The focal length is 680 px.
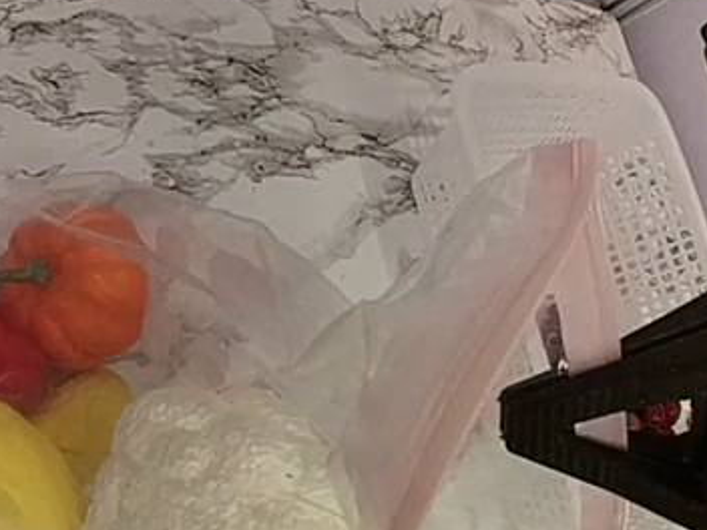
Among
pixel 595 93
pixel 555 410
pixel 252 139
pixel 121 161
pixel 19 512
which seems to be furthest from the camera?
pixel 595 93

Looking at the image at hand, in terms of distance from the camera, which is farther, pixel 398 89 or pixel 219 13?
pixel 398 89

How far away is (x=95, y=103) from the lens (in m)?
0.38

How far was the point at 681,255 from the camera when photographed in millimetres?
539

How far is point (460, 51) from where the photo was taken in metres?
0.57

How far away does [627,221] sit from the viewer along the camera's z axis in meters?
0.57

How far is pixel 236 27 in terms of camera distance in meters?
0.45

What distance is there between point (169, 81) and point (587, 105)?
318mm

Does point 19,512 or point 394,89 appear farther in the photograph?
point 394,89

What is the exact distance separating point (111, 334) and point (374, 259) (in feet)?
0.69

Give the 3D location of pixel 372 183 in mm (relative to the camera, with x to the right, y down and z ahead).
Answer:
(13, -57, 476)

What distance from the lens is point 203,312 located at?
0.36m

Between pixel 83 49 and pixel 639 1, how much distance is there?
665 mm

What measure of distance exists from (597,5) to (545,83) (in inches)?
16.06

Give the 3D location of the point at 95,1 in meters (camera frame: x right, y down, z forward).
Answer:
(-0.168, -0.170, 0.396)

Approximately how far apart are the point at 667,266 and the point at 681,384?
0.45 metres

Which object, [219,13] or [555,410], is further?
[219,13]

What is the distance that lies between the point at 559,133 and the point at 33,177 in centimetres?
40.5

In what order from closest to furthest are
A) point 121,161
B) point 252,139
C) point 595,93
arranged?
point 121,161 → point 252,139 → point 595,93

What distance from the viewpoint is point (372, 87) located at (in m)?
0.50

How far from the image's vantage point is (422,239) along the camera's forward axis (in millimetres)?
489

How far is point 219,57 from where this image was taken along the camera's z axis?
1.430ft

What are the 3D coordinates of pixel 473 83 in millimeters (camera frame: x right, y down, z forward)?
(73, -112, 403)
